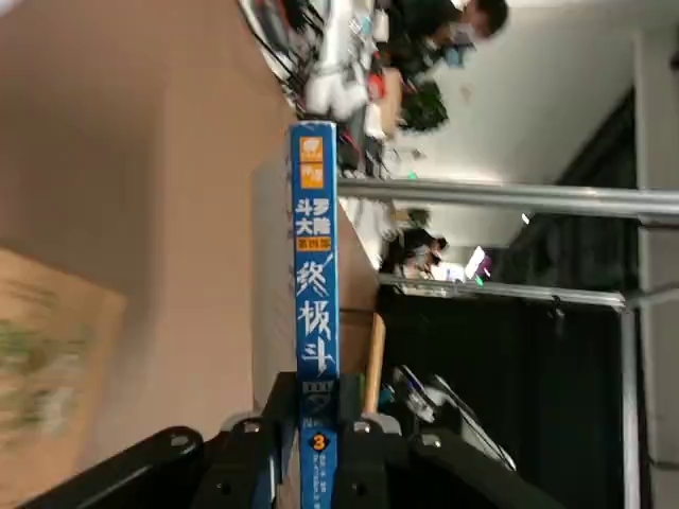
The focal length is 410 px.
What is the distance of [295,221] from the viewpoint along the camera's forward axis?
129 mm

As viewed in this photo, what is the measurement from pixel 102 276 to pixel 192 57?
241mm

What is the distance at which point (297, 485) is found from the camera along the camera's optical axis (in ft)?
0.45

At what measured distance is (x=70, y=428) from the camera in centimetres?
27.9

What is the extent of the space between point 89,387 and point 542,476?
2034 millimetres

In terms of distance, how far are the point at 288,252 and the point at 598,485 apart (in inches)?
85.81

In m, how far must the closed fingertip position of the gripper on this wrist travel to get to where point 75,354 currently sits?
0.21

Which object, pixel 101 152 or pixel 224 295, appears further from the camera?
pixel 224 295

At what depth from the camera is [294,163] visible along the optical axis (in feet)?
0.42

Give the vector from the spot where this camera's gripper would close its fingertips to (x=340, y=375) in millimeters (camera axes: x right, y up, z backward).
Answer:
(8, 11, 17)

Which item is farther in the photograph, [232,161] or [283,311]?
[232,161]

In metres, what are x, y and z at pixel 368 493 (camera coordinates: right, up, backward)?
(0.005, -0.044, -0.077)

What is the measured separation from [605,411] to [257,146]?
1954mm

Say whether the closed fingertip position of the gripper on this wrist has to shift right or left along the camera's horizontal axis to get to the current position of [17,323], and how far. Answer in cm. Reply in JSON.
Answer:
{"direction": "left", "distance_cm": 17.9}

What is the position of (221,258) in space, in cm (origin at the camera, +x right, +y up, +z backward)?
(-14.9, 0.3, -51.0)

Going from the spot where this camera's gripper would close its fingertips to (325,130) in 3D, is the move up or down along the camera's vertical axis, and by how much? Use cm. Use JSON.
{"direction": "up", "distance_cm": 9.1}

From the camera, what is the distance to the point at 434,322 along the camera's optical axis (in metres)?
2.03

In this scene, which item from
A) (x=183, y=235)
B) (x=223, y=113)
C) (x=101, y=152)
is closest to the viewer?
(x=101, y=152)

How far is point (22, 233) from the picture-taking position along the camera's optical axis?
25.5 cm

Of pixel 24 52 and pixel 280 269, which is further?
pixel 24 52

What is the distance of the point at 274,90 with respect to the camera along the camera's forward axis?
2.078ft

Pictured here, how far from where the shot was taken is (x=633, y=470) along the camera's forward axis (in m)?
1.70

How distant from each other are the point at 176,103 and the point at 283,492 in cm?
37.4

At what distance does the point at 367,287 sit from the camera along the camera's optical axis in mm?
1834

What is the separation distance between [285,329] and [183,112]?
1.067ft

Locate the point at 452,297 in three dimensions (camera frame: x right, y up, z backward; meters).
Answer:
(0.551, -0.184, -2.043)

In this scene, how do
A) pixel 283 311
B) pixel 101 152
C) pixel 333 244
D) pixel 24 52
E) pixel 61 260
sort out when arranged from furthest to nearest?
pixel 101 152, pixel 61 260, pixel 24 52, pixel 283 311, pixel 333 244
